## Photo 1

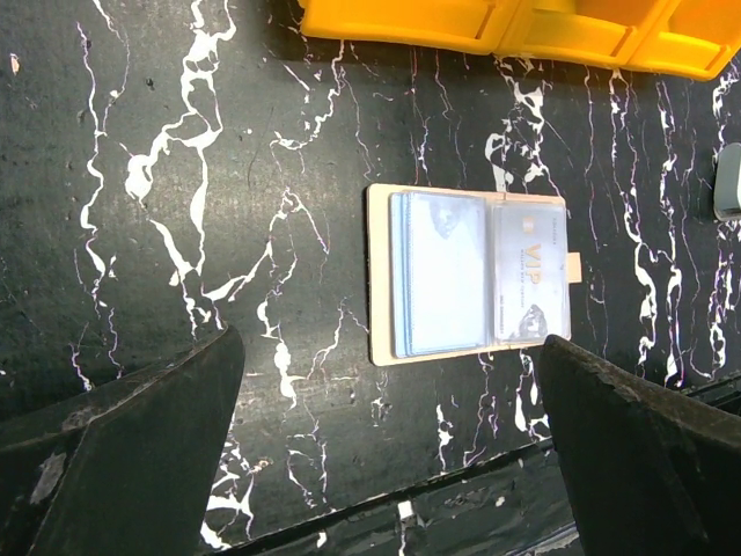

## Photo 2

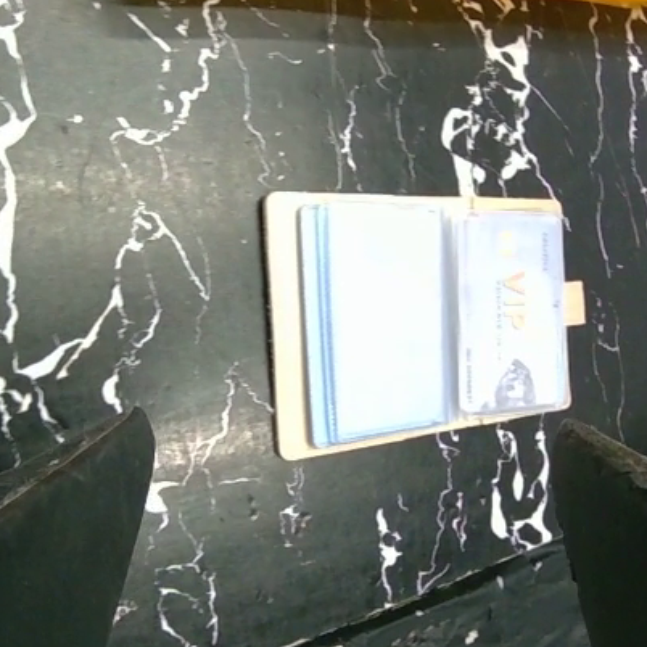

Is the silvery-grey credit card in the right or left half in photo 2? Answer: Right
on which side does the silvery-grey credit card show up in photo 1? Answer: Right
